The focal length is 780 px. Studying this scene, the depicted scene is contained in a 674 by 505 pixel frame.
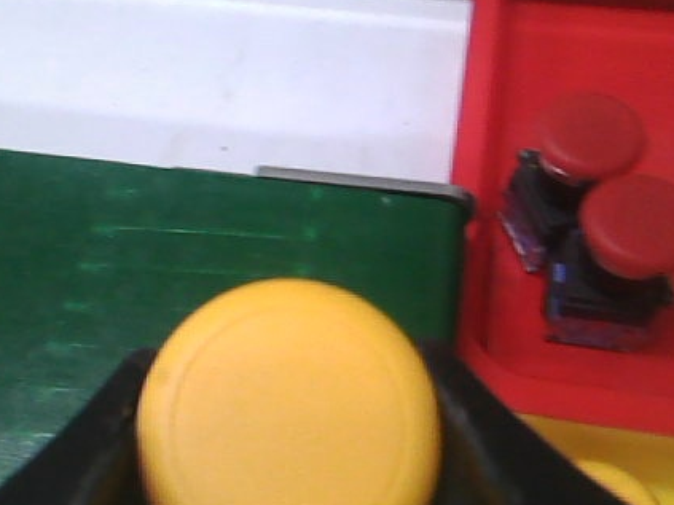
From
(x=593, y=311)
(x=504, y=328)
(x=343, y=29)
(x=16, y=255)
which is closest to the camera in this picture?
(x=16, y=255)

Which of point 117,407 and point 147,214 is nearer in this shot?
point 117,407

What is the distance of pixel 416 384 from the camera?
95 millimetres

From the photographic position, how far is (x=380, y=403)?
0.092m

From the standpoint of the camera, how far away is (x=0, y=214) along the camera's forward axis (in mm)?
278

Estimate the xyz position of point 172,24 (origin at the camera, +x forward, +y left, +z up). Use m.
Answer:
(0.419, 0.090, 0.125)

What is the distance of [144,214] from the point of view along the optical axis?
0.278 meters

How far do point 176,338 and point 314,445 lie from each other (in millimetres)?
22

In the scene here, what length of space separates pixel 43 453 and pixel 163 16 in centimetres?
37.6

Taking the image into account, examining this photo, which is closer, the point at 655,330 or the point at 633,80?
the point at 655,330

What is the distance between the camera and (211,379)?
3.62 inches

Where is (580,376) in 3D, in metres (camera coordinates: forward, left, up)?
(0.318, -0.094, -0.047)

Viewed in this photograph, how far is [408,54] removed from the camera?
0.408m

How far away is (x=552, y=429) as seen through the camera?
0.286m

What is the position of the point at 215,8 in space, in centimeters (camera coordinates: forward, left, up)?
(42.5, 6.7, 13.5)

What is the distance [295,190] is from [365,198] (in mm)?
25

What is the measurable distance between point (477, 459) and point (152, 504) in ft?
0.118

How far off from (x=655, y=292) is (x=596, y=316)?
0.022m

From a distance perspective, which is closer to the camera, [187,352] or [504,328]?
[187,352]

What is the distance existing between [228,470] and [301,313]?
20 mm

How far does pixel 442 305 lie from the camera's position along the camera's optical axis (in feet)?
0.862

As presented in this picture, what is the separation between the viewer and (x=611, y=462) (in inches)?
11.49

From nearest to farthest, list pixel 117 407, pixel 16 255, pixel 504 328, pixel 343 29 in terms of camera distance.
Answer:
pixel 117 407
pixel 16 255
pixel 504 328
pixel 343 29
